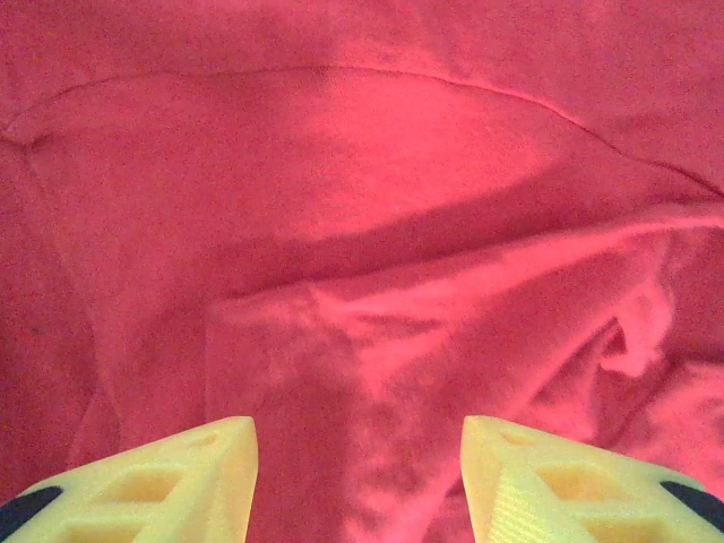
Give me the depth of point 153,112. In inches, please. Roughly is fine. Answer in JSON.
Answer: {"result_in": 5}
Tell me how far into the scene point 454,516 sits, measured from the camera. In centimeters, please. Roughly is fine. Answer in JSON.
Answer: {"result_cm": 15}
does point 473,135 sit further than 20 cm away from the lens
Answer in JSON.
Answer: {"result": false}
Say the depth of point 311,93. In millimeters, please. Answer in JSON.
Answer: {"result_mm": 135}
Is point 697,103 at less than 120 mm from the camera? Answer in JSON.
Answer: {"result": false}
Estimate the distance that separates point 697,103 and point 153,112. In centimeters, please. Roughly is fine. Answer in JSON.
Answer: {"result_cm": 18}
